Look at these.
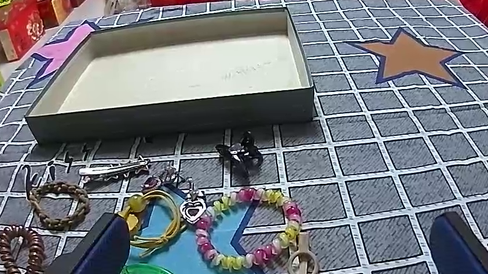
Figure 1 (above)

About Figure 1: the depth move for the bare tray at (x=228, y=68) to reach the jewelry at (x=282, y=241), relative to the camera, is closer
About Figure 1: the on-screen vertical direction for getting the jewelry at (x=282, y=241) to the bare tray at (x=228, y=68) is up
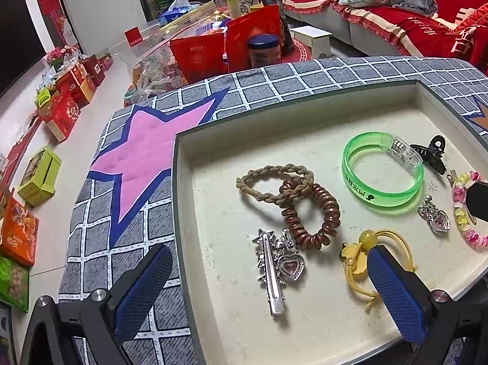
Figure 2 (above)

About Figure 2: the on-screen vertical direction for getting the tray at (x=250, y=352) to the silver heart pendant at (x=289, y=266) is up
